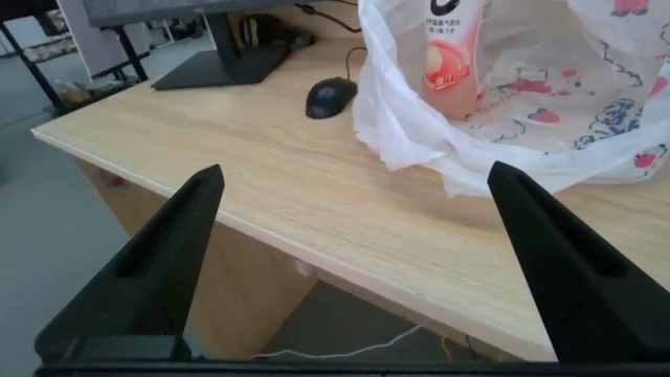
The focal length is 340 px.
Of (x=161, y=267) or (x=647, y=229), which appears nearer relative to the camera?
(x=161, y=267)

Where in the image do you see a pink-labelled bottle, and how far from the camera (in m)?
(451, 52), 0.341 m

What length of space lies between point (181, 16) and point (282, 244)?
54.8 centimetres

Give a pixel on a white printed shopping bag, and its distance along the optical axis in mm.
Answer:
[544, 115], 362 mm

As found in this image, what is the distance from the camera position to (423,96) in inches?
15.32

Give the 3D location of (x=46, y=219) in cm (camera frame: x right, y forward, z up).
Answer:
(-183.2, 216.9, -20.2)

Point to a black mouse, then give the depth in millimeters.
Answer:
(330, 98), 444 millimeters

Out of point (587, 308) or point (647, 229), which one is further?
point (647, 229)

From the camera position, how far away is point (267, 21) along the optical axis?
29.78 inches

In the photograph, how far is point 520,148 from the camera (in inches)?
11.59

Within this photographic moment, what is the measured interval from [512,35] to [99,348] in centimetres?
53.1

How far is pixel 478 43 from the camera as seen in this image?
0.342 metres

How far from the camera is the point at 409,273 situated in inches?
9.32

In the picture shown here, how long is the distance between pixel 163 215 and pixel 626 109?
0.421 meters

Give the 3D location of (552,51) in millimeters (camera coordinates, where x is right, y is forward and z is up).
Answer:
(278, 436, 174)

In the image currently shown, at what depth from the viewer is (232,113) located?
0.509 metres

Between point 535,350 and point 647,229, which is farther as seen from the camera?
point 647,229

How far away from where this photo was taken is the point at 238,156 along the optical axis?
0.404m

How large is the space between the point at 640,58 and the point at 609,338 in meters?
0.407

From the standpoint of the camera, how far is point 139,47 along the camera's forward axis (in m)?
1.003
